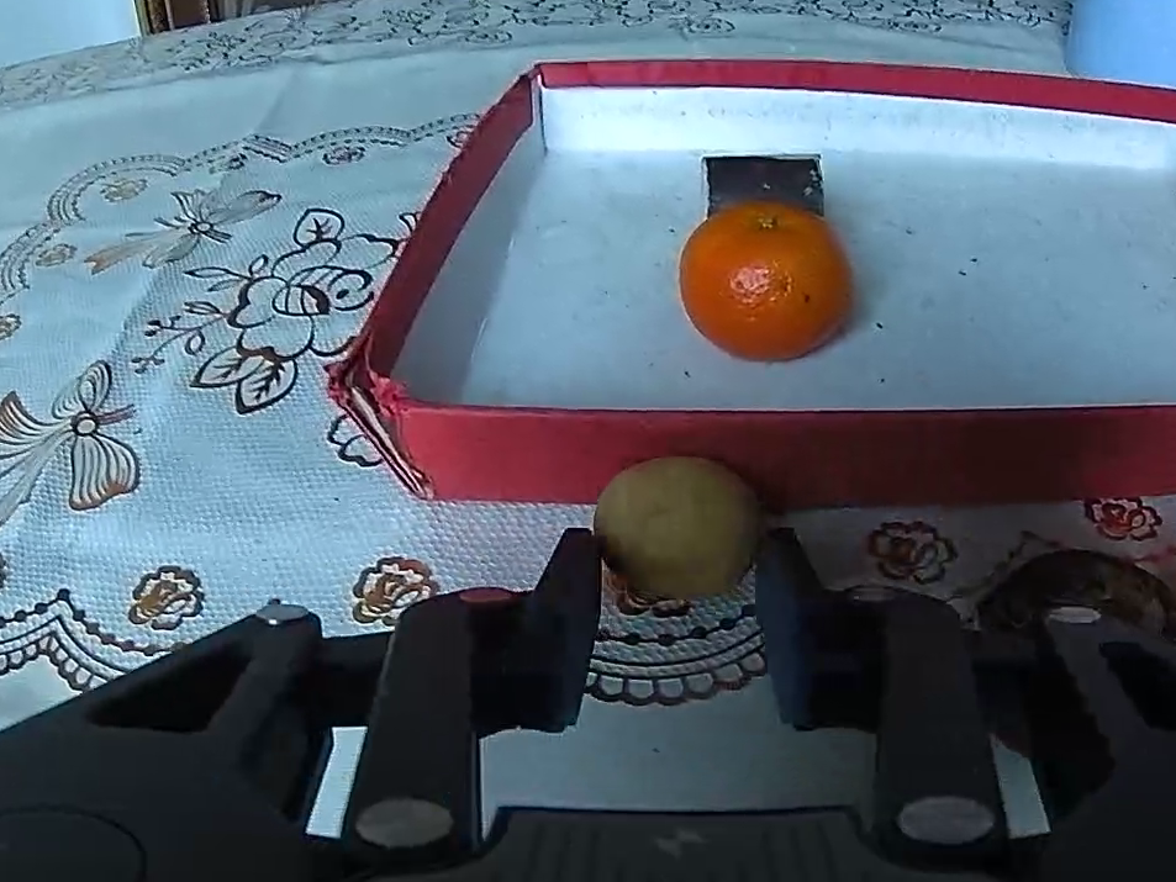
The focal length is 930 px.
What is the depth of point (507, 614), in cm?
10.4
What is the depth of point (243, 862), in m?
0.051
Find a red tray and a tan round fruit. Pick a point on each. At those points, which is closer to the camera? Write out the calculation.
Red tray: at (934, 454), depth ~ 17.8 cm
Tan round fruit: at (678, 528), depth ~ 15.3 cm
Compare the depths: 15.3 < 17.8
Answer: tan round fruit
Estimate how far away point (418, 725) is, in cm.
7.3
